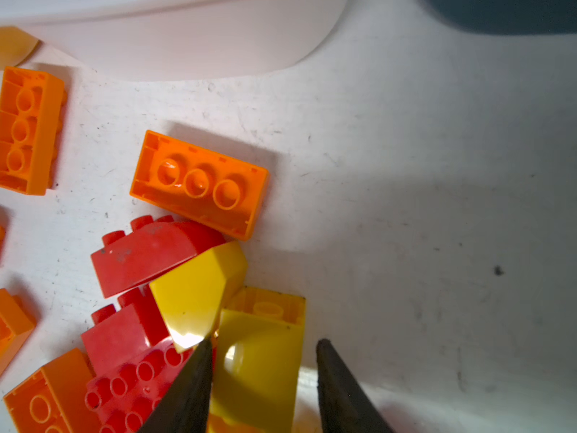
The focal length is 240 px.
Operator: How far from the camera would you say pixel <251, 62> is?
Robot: 0.109 m
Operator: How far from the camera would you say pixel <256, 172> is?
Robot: 0.112 m
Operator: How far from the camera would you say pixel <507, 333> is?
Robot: 0.111 m
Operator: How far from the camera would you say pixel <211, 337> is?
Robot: 0.093 m
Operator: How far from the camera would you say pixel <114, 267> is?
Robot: 0.096 m
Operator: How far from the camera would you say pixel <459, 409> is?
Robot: 0.113 m
